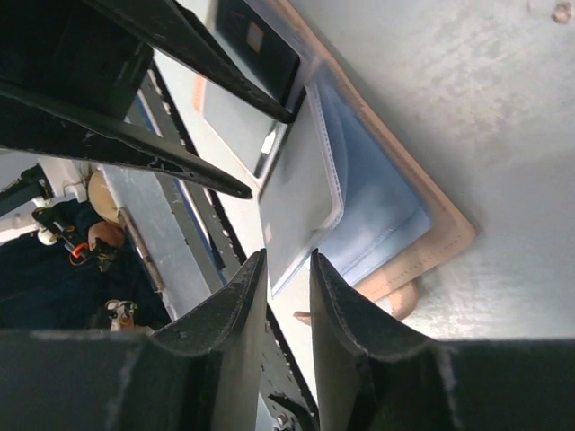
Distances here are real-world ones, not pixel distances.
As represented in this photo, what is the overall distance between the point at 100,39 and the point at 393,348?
164 millimetres

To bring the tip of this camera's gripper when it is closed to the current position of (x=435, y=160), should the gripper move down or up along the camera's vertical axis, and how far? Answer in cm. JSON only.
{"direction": "up", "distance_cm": 3.5}

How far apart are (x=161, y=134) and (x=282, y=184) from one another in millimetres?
215

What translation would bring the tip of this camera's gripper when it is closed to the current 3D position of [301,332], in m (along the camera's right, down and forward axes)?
(0.010, 0.066, 0.124)

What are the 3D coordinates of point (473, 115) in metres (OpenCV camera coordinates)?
(0.052, -0.028, 0.108)

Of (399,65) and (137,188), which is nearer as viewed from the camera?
(399,65)

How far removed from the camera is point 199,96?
0.801 ft

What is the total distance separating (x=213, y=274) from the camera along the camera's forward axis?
38.2 centimetres

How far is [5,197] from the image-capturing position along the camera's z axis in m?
0.941

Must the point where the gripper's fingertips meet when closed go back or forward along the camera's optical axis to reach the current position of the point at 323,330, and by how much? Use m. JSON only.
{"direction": "back", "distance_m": 0.058}

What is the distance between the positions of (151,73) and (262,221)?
0.606 feet

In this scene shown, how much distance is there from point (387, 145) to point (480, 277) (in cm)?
5.4

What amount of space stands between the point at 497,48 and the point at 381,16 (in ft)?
0.127

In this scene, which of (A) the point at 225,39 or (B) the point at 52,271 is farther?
(B) the point at 52,271

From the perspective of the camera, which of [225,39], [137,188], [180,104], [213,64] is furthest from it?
[137,188]

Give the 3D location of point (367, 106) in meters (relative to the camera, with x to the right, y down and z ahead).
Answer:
(0.028, -0.038, 0.136)

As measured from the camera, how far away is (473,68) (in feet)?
0.337

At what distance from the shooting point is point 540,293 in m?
0.113

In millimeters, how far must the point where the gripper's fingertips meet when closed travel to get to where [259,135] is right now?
72

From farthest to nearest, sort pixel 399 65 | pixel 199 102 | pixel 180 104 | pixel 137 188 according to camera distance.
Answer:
1. pixel 137 188
2. pixel 180 104
3. pixel 199 102
4. pixel 399 65

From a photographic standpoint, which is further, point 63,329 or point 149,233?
point 63,329

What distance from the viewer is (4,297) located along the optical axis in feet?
3.387

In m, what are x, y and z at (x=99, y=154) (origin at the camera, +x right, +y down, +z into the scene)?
(-0.069, -0.022, 0.142)

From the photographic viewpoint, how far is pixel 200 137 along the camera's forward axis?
0.281 m

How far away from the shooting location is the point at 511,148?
10.3 centimetres

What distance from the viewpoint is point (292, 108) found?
0.161 meters

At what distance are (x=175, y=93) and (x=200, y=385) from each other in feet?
0.907
